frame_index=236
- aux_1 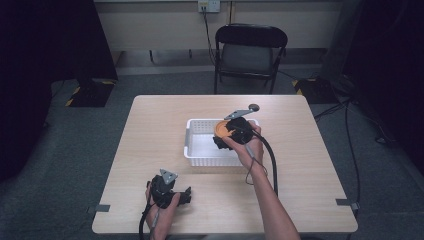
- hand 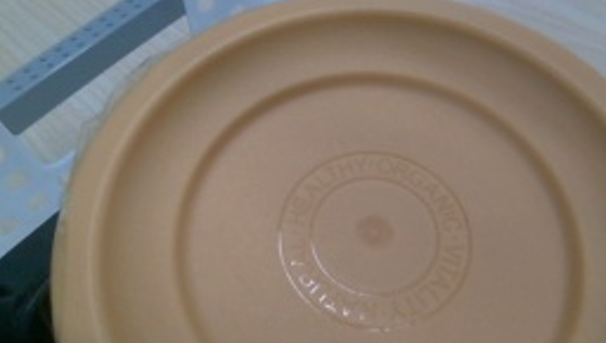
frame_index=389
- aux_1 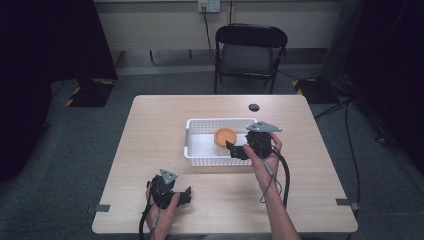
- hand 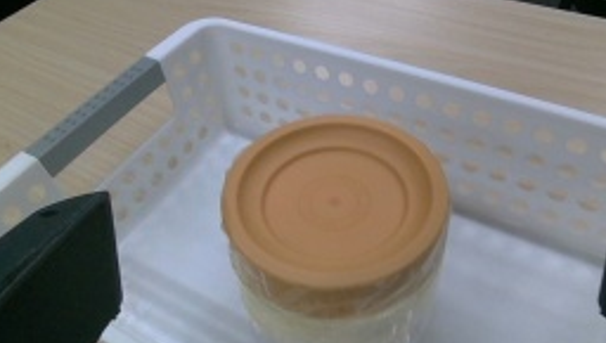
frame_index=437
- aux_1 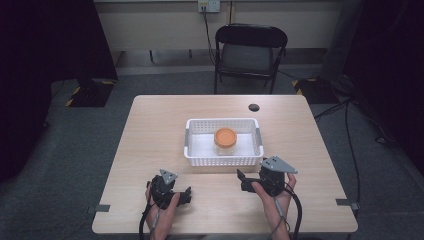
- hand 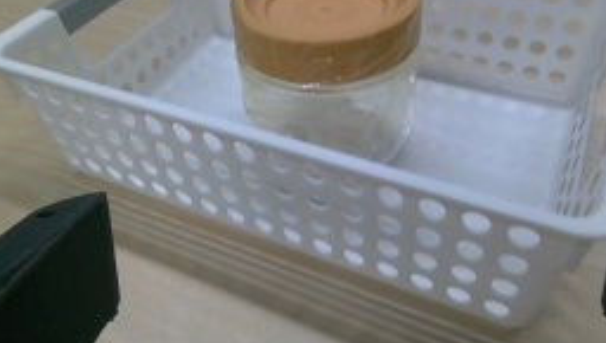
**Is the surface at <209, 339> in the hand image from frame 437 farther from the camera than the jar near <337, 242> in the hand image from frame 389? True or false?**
true

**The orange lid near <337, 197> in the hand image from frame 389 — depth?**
~18.7cm

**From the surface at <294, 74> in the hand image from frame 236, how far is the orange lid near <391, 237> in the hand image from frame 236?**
~2.9cm

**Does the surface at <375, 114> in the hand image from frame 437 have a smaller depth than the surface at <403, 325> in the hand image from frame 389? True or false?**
false

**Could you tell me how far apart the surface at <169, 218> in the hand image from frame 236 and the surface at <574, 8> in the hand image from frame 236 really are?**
~30.6cm

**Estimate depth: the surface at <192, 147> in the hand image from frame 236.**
~7.4cm

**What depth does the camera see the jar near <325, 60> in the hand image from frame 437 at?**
~19.2cm

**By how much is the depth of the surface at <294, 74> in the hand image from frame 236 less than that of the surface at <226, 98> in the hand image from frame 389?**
24.3cm

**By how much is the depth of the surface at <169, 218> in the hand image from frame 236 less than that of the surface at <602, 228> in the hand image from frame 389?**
16.7cm

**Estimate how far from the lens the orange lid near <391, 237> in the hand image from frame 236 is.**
~7.1cm

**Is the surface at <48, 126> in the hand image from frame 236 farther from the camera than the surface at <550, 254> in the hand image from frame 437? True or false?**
true

